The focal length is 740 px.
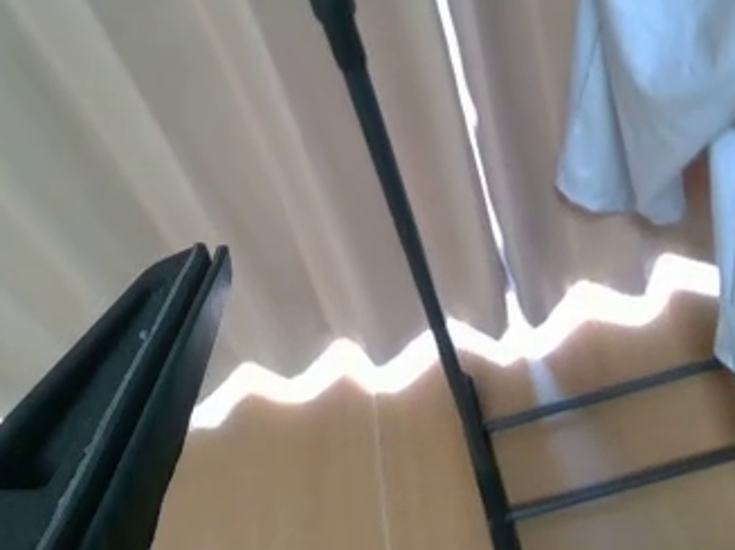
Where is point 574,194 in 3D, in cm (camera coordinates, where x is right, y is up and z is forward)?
(29.2, 11.5, 103.1)

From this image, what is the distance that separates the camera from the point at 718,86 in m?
0.651

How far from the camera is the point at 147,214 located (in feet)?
3.695

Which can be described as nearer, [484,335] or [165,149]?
[165,149]

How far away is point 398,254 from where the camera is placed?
47.22 inches

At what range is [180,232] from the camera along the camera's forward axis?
1156 millimetres

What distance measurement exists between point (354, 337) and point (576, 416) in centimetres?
42.6

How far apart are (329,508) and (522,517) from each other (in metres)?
0.325

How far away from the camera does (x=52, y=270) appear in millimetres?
1188

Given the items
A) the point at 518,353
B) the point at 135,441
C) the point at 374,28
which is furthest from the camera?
the point at 518,353

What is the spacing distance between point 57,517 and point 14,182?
107.1 cm

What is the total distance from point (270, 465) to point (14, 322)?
0.484 meters

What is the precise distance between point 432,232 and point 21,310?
2.216ft

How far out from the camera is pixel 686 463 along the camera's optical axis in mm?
1069

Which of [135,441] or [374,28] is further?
[374,28]

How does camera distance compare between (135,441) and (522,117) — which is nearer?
(135,441)

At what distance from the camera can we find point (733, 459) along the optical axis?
105.5 cm

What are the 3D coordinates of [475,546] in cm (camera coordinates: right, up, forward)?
(16.4, -41.3, 110.4)

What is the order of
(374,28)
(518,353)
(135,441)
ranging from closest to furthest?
(135,441), (374,28), (518,353)

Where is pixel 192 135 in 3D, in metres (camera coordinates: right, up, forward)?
(-0.234, 0.188, 1.032)

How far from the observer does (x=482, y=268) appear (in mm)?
1215

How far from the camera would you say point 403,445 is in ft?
4.143

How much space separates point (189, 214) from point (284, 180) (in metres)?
0.152
